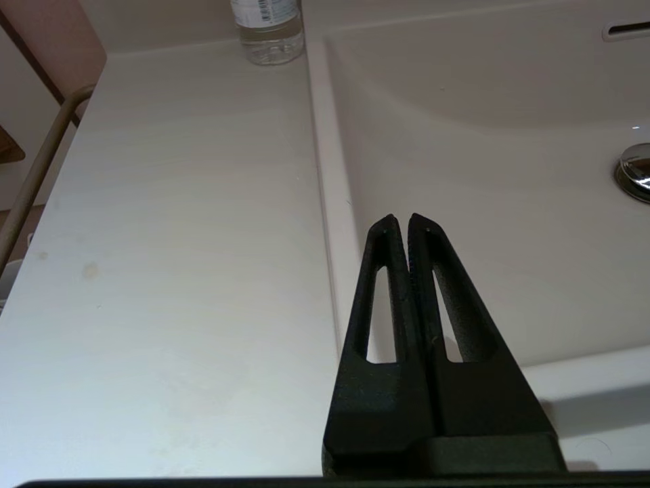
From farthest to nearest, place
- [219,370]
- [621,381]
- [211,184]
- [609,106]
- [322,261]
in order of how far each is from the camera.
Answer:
[609,106], [211,184], [322,261], [219,370], [621,381]

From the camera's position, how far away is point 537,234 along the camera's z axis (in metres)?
0.362

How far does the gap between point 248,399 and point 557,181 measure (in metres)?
0.338

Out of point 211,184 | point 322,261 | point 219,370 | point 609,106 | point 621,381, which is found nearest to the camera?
point 621,381

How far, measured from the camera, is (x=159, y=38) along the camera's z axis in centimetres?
49.4

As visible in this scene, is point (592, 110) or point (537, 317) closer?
point (537, 317)

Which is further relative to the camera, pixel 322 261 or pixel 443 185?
pixel 443 185

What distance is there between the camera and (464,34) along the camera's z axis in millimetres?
382

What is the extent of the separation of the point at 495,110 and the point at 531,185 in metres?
0.085

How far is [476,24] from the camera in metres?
0.377

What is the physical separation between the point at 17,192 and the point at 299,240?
0.540 m

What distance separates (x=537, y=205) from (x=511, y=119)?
100 millimetres

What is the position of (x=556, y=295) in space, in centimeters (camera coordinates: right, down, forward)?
(18.1, 4.0, 32.5)

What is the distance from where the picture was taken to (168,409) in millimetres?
252

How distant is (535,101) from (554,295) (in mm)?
206

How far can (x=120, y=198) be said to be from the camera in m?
0.364

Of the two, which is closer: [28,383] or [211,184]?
[28,383]

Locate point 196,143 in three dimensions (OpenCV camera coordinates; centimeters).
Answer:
(-11.2, -8.8, 39.6)

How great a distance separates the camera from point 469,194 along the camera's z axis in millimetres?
385

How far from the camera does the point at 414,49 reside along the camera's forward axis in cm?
38.9

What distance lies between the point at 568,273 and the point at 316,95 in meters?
0.242

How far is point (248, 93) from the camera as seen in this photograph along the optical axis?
435mm

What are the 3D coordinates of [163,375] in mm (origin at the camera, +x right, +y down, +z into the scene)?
(-95, 78, 266)
